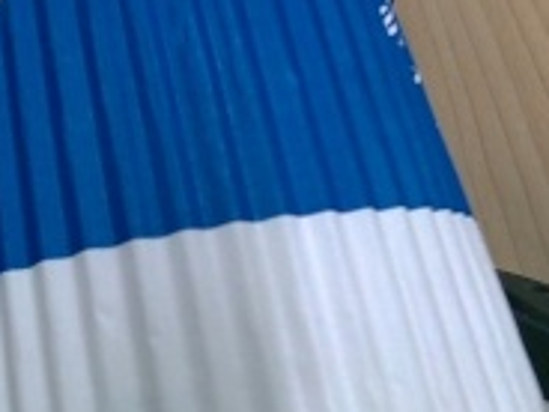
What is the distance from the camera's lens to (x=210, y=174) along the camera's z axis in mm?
52

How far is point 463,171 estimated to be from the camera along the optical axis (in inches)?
8.37

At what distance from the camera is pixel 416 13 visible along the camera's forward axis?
0.803 feet

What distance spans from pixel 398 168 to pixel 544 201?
6.60 inches

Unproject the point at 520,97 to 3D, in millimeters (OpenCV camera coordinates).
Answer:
(78, -35, 236)

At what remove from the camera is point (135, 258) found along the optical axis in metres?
0.05

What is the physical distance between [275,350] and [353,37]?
0.03 m

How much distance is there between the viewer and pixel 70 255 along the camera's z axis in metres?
0.05

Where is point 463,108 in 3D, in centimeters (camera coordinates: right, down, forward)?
(5.8, -3.0, 22.6)

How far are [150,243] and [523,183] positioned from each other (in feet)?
0.61

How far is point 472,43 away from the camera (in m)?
0.24

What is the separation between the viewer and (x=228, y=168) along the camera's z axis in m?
0.05

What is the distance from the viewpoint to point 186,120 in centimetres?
5.3

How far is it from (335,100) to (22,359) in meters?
0.04

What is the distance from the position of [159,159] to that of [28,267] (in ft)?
0.05

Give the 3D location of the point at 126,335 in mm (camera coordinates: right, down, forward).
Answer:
(-11, 10, 49)

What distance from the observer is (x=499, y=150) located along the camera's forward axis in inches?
8.69

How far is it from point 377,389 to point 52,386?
0.03 metres
